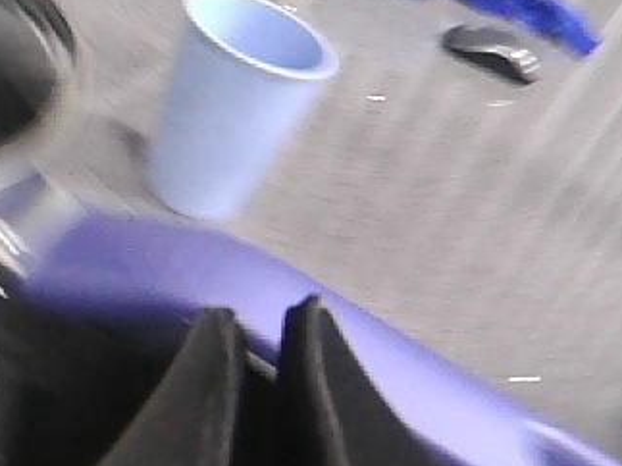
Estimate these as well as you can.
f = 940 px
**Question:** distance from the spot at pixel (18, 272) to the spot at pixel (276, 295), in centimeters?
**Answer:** 6.5 centimeters

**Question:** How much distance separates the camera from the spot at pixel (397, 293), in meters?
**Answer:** 0.544 meters

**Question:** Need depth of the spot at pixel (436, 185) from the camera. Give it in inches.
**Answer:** 26.3 inches

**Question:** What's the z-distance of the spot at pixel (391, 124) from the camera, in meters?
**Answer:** 0.712 meters

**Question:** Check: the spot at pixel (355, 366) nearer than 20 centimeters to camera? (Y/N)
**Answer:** Y

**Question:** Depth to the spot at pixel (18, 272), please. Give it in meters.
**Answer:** 0.233 meters

